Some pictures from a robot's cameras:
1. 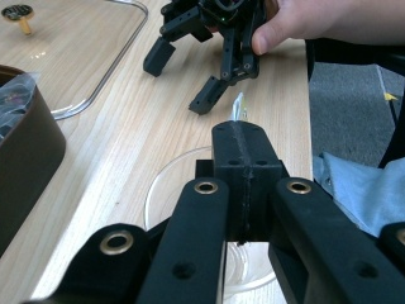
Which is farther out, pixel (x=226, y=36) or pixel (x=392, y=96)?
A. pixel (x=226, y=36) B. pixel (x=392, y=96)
B
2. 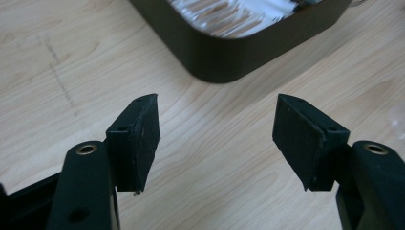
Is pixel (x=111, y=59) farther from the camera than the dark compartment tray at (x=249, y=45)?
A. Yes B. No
A
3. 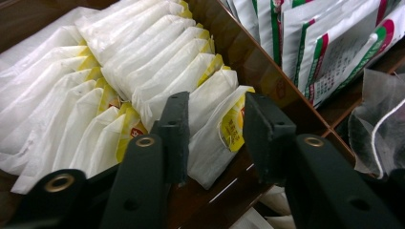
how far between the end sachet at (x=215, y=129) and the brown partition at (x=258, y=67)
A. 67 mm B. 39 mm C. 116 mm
B
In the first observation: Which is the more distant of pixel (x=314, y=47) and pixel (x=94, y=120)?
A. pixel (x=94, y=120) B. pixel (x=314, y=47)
B
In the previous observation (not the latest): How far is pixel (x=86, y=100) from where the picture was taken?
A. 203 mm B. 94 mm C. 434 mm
A
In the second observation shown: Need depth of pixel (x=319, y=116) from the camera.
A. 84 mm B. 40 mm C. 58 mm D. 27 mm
A
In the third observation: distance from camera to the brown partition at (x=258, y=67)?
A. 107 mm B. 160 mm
A
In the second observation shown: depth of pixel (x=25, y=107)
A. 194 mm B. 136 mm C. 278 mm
A
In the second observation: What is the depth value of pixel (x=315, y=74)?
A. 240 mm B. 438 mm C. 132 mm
A
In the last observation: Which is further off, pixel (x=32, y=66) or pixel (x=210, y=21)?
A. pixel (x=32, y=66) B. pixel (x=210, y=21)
B
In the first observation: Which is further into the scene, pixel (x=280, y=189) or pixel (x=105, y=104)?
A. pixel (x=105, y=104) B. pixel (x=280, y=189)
A
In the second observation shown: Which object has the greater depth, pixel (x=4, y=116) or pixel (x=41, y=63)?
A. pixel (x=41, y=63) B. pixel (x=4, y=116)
A
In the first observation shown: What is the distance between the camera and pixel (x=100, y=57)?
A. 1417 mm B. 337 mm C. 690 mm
B
